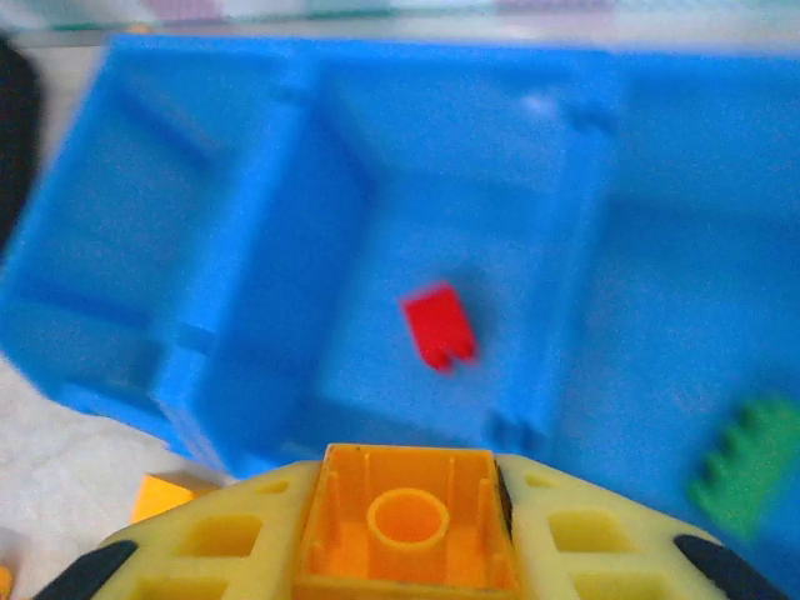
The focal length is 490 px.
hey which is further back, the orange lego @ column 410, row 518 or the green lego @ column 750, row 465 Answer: the green lego
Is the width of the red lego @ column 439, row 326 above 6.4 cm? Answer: no
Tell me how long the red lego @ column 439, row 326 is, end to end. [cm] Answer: 4.7 cm
